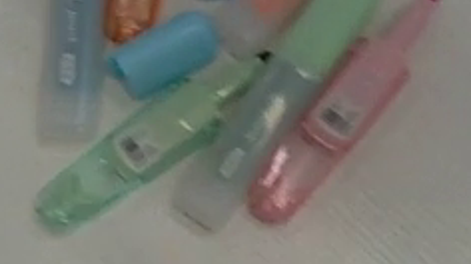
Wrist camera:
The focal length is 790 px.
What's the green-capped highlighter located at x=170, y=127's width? I'd estimate 2.6 centimeters.
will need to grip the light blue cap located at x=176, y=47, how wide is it I'd put it at 2.4 centimeters.
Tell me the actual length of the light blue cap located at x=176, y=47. It's 4.4 centimeters long.
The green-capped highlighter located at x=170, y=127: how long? It's 11.4 centimeters long.
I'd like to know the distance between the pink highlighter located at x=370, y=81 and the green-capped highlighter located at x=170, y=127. About 8.3 centimeters apart.
